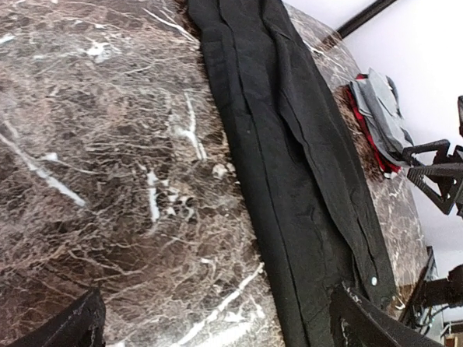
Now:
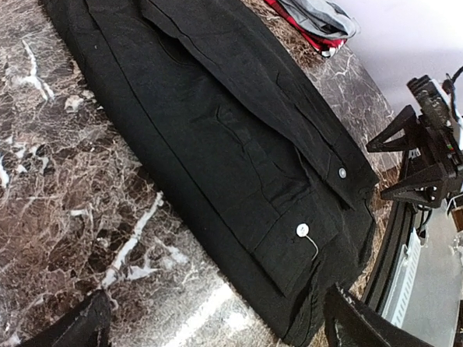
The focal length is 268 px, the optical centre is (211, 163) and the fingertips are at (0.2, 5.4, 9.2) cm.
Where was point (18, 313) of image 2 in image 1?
[133, 325]
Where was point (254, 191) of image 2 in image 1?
[319, 279]
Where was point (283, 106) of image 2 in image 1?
[351, 219]
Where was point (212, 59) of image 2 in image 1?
[318, 168]
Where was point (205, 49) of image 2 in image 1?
[315, 157]
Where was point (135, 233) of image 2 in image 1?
[239, 288]
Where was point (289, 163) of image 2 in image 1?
[344, 265]
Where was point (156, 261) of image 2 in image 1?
[246, 312]
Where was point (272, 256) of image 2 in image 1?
[316, 329]
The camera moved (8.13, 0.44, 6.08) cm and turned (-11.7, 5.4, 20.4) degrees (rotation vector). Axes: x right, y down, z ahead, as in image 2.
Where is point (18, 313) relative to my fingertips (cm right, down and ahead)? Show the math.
Match in image 1: (133, 325)
Lens distortion: too large to triangulate
Estimated depth ≈ 11.1 cm
Right of the camera ≈ -11.4 cm
Down from the camera ≈ 8.8 cm
From the fingertips = (right, down, depth) - fingertips = (-11.4, 8.8, 11.1) - (0.2, 5.4, 9.2) = (-11.6, 3.4, 1.9) cm
Between the fingers? no
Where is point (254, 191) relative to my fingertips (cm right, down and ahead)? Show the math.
Match in image 1: (319, 279)
Lens distortion: too large to triangulate
Estimated depth ≈ 21.4 cm
Right of the camera = (x - centre x) * depth / focal length = (254 - 211) * 21.4 / 268 = 3.4 cm
Down from the camera = (y - centre y) * depth / focal length = (191 - 163) * 21.4 / 268 = 2.2 cm
From the fingertips = (right, down, depth) - fingertips = (3.4, 2.2, 21.4) - (0.2, 5.4, 9.2) = (3.2, -3.2, 12.2) cm
Between the fingers? no
